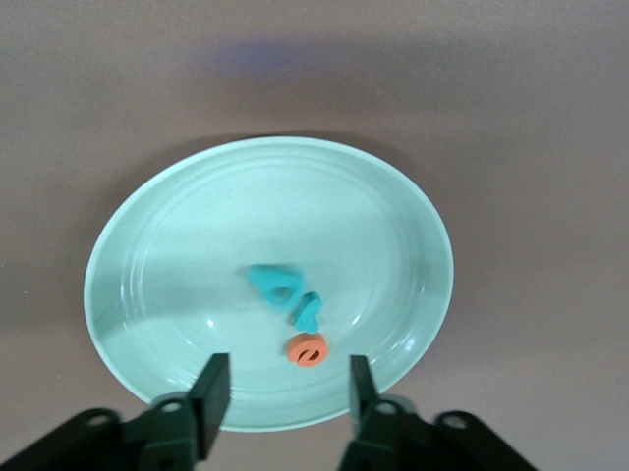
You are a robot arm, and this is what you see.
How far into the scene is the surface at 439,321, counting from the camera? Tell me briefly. About 23.4 cm.
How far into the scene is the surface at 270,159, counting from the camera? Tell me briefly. About 18.2 cm.
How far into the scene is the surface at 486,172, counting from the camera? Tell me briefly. About 21.9 cm.
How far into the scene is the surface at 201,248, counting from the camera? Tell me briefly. About 20.5 cm.
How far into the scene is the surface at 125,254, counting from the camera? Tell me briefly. About 18.8 cm.
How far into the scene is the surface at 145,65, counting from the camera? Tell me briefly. About 16.5 cm.
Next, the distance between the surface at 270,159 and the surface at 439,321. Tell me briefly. approx 14.2 cm
